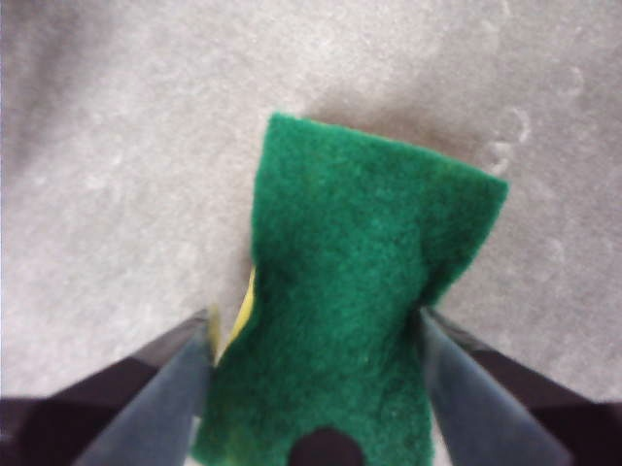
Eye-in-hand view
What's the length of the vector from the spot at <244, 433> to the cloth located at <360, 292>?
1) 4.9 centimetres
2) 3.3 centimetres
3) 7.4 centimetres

1

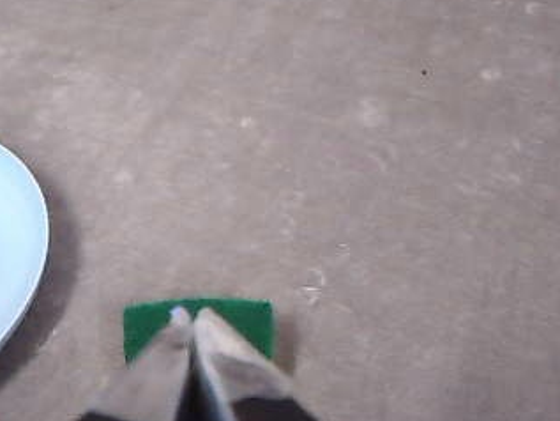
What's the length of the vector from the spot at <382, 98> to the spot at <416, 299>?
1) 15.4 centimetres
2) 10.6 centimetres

1

